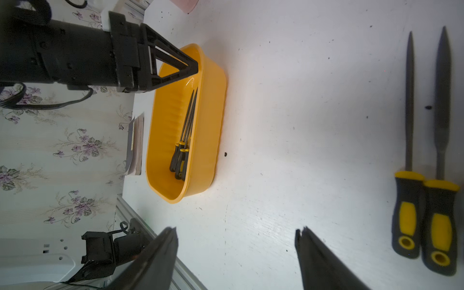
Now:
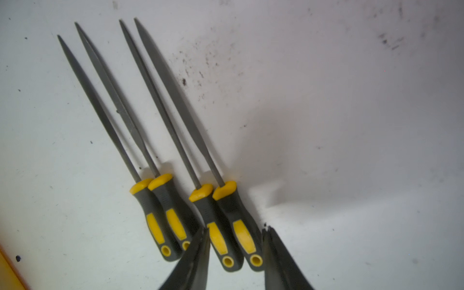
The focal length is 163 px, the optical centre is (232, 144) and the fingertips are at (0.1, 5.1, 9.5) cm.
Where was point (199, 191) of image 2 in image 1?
out of view
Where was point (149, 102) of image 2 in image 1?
out of view
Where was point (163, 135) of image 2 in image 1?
out of view
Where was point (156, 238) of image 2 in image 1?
[401, 227]
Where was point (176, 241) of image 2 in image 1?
[421, 244]
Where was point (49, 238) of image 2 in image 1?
[259, 157]
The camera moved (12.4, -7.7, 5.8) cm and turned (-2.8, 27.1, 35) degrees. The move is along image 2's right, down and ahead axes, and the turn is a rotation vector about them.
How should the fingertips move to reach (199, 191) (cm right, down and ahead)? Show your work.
Match in image 1: out of view, so can't triangulate
Depth by eye ≈ 10.7 cm
Right of the camera ≈ -2.1 cm
Down from the camera ≈ 2.9 cm
From the fingertips = (right, down, depth) - fingertips = (-2.1, 2.9, 10.7) - (0.1, 5.1, 9.5) = (-2.2, -2.2, 1.2) cm
Would closing now pinch that exact spot? no
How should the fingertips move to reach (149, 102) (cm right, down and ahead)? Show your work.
Match in image 1: out of view, so can't triangulate
Depth by eye ≈ 11.2 cm
Right of the camera ≈ -5.7 cm
Down from the camera ≈ -2.7 cm
From the fingertips = (right, down, depth) - fingertips = (-5.7, -2.7, 11.2) - (0.1, 5.1, 9.5) = (-5.8, -7.8, 1.7) cm
Would closing now pinch that exact spot? no
